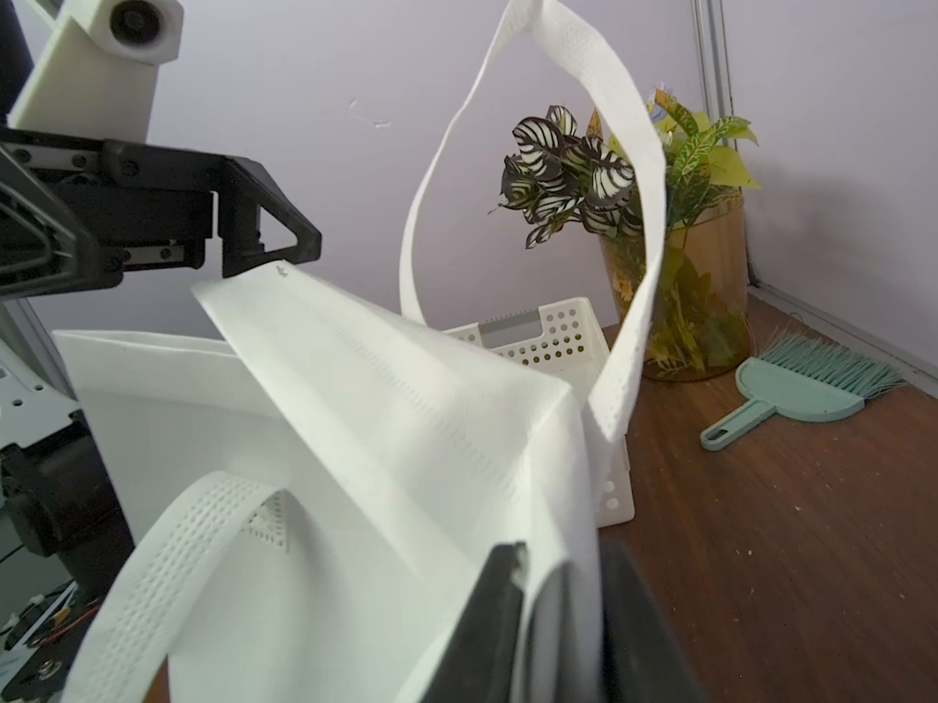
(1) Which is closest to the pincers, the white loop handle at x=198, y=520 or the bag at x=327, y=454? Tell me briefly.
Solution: The answer is the bag.
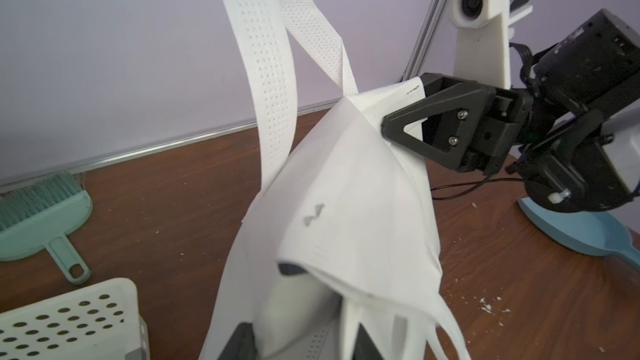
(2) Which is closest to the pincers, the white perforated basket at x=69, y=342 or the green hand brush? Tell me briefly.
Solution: The answer is the white perforated basket.
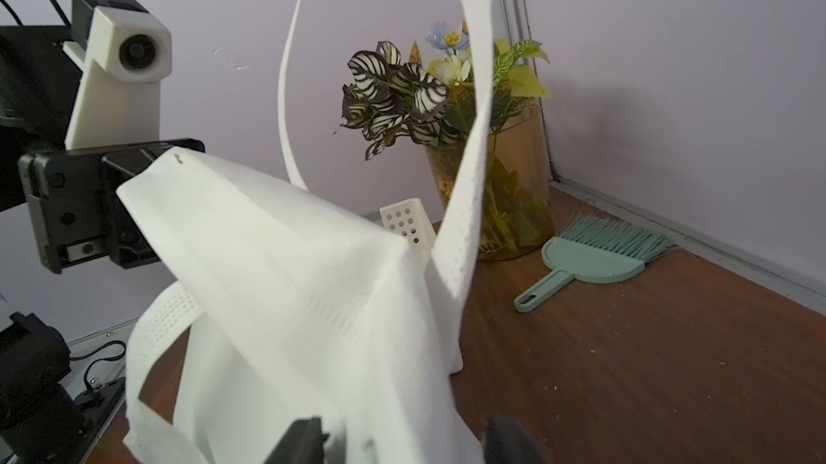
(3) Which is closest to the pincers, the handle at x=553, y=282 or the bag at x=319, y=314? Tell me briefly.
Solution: The answer is the bag.
